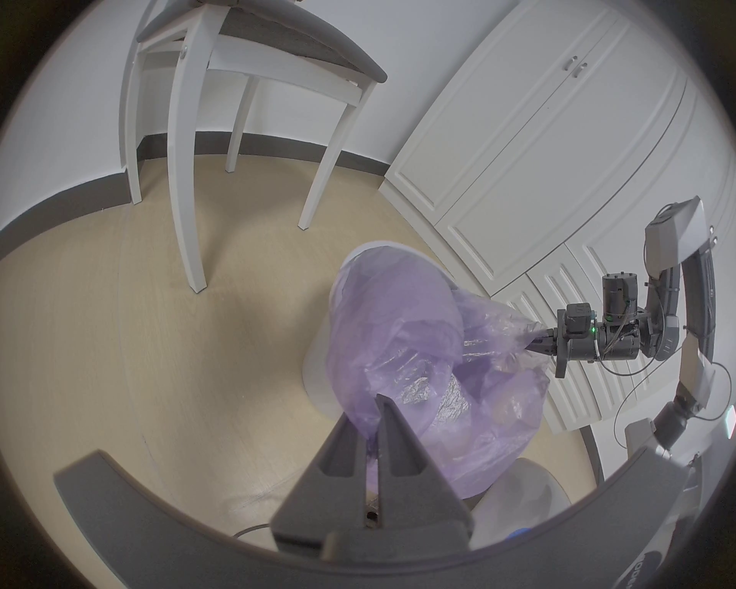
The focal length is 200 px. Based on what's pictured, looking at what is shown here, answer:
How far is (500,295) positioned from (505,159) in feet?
1.754

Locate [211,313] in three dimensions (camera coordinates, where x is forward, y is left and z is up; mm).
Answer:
(304, 287, -34)

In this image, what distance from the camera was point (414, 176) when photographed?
0.844m

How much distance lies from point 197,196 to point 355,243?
0.504 meters

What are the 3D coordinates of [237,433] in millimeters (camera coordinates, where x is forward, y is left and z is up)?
(227, 198, -210)

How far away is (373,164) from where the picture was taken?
109.2 cm

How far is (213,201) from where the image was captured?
43.7 centimetres

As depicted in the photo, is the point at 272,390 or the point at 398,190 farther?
the point at 398,190

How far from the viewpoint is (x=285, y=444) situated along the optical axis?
0.830ft

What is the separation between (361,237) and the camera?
2.208ft

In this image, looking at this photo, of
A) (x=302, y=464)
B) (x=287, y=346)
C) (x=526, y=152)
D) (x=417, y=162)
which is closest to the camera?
(x=302, y=464)

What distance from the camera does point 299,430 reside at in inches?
10.92

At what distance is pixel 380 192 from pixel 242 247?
33.10 inches

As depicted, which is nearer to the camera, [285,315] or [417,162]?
[285,315]

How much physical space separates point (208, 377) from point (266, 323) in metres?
0.144

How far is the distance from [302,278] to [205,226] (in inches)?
11.19

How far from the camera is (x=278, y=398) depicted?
11.49 inches

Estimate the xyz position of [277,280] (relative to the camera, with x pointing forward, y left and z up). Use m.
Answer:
(0.417, 0.200, 0.032)

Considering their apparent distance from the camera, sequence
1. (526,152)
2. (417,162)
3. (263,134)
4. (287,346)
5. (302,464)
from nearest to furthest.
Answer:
1. (302,464)
2. (287,346)
3. (526,152)
4. (263,134)
5. (417,162)

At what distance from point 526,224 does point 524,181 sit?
161mm

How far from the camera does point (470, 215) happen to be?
72.5cm

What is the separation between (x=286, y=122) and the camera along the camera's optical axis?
0.621 metres

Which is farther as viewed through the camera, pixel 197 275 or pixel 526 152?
pixel 526 152
